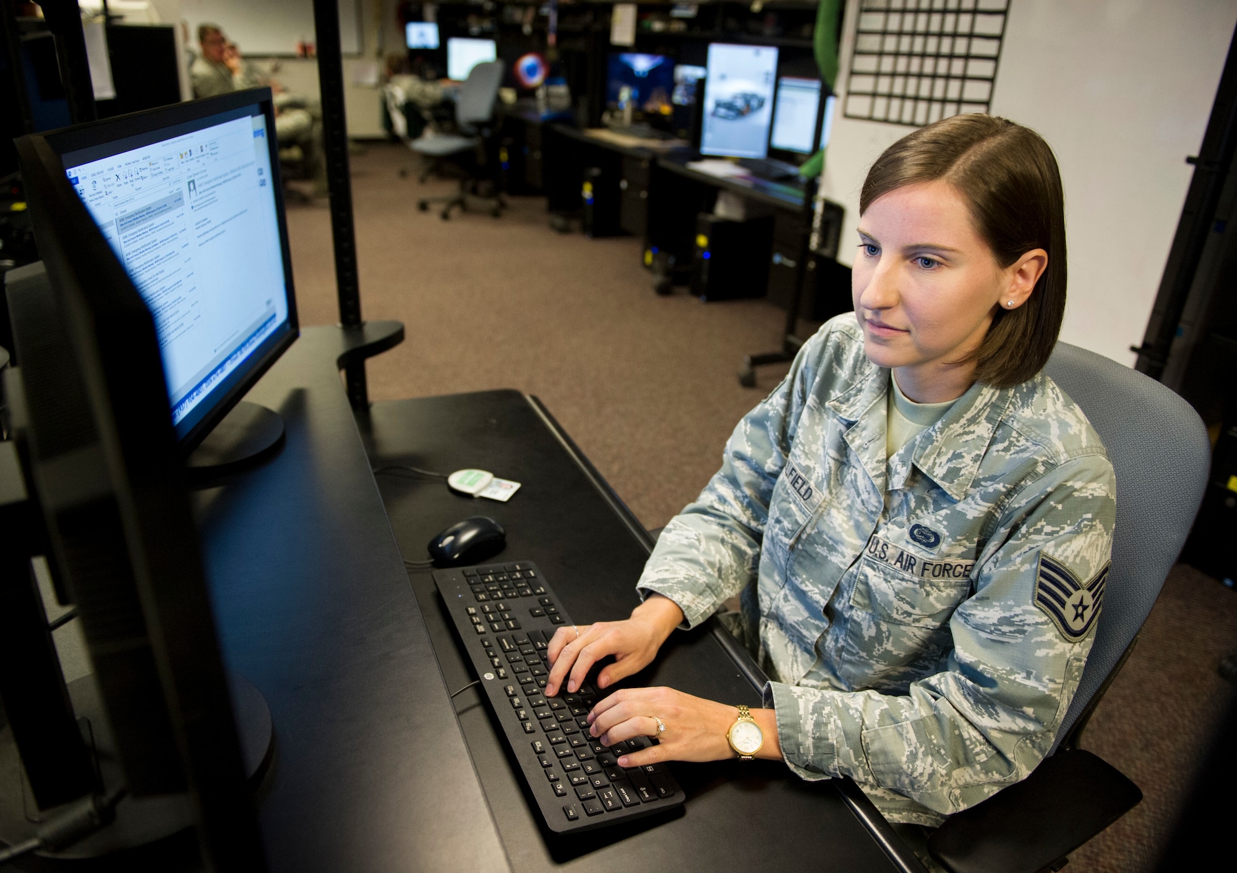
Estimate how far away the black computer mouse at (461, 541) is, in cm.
101.1
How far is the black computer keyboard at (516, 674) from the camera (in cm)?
77.1
